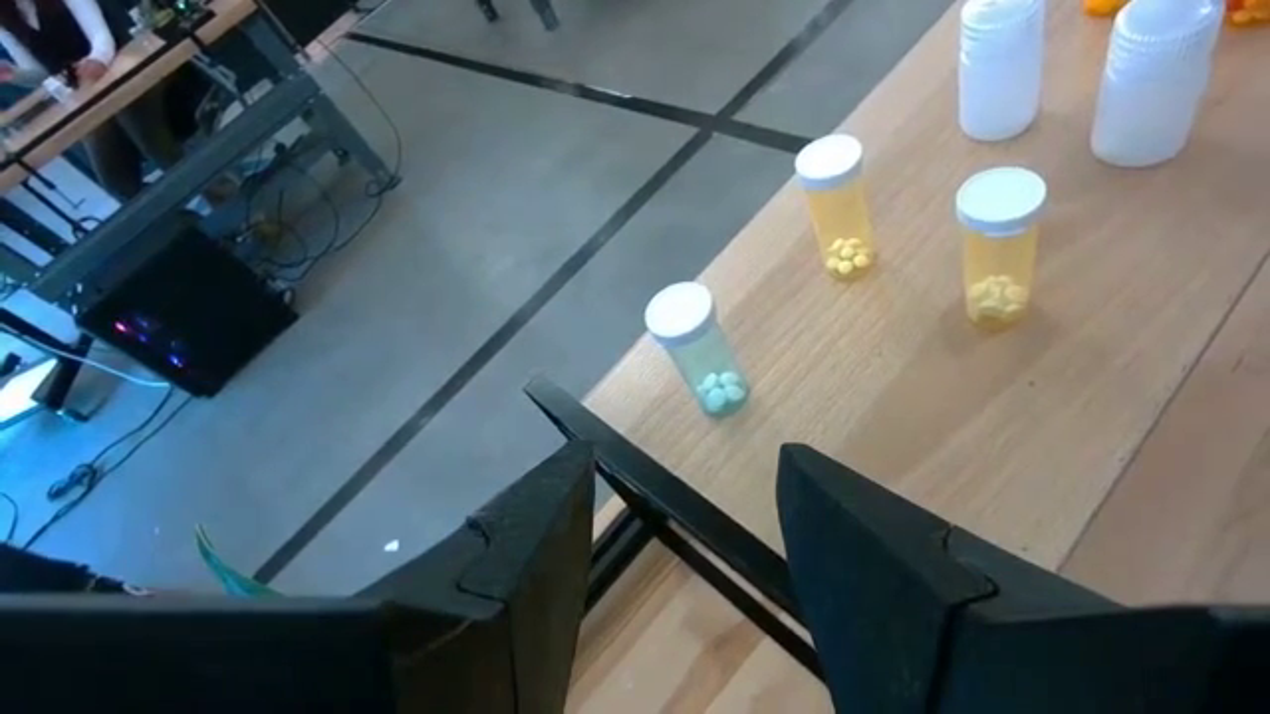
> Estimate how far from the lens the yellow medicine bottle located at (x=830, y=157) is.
Roughly 25.7 cm.
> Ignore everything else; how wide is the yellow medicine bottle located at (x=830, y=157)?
Roughly 2.4 cm.
